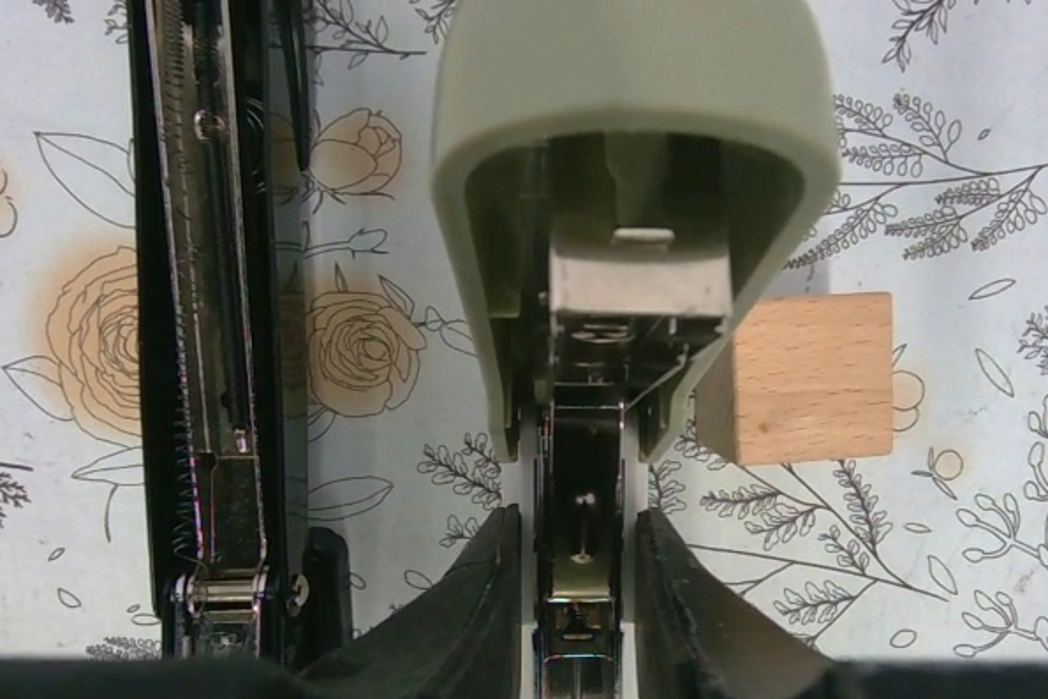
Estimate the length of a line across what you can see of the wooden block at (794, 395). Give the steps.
Physical size ≈ 2.9 cm
Edge pixels: (790, 296), (798, 461)
Size in pixels = √((798 − 790)² + (461 − 296)²) = 165 px
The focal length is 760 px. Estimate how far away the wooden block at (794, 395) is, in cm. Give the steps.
Distance = focal length × physical size / size in pixels = 760 × 2.9 / 165 = 13.4 cm
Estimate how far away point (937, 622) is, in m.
0.176
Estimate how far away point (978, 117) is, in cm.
16.3
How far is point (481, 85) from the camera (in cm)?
6.1
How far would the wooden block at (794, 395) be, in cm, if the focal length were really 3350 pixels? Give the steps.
Distance = focal length × physical size / size in pixels = 3350 × 2.9 / 165 = 58.9 cm
